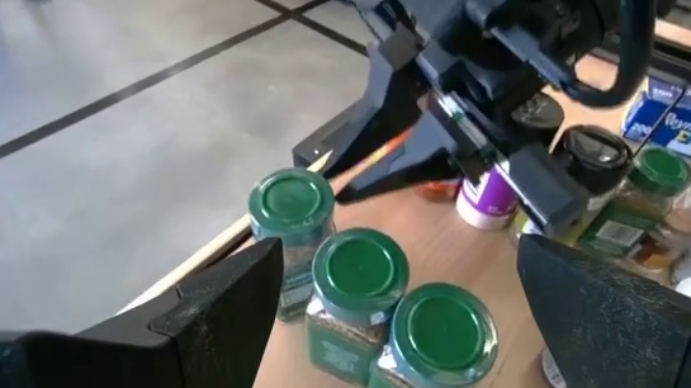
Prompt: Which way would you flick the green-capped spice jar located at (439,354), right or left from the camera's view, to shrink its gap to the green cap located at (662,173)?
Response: right

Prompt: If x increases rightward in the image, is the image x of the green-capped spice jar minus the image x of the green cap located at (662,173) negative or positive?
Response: negative

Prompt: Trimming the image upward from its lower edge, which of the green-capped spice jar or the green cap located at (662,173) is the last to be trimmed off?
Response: the green cap

